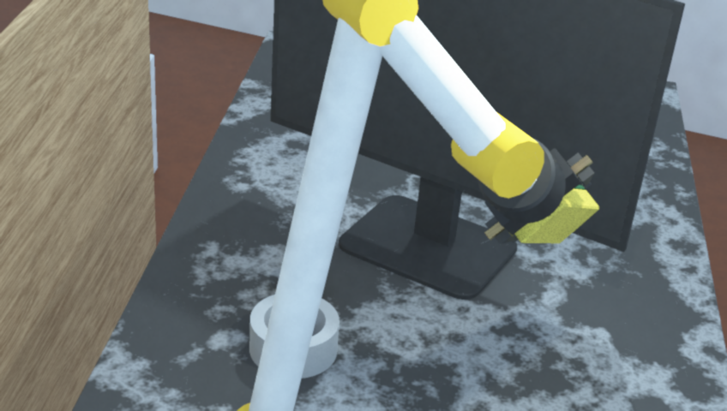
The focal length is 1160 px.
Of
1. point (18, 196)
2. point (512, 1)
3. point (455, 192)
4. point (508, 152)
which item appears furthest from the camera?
point (18, 196)

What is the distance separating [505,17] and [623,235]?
1.036 feet

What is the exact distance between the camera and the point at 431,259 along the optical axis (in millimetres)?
1615

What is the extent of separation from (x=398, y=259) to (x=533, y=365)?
0.26 m

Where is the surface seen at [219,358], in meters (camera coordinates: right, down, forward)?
(-0.178, 0.188, 1.424)

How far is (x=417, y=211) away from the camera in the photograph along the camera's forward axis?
5.391ft

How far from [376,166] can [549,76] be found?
1.536 ft

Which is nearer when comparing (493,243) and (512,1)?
(512,1)

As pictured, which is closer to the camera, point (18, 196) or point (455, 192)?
point (455, 192)

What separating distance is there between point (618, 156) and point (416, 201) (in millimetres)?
394

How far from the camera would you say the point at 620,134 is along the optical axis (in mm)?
1408

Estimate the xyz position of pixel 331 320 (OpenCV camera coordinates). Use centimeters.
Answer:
(-4.0, 14.2, 142.5)

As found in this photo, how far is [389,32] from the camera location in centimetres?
93.4

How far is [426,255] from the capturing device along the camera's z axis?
162.1 centimetres

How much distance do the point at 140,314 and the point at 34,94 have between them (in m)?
0.44

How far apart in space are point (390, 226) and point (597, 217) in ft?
1.07

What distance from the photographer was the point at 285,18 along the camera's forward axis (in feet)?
5.25

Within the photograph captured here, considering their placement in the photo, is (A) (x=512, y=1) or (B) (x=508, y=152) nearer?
(B) (x=508, y=152)

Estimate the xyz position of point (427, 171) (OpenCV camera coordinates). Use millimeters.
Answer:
(88, -46, 1589)

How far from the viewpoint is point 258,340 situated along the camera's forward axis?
1.39 meters

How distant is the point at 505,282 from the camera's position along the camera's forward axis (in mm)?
1598

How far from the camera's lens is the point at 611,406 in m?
1.40

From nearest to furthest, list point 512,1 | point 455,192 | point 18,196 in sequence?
point 512,1 < point 455,192 < point 18,196
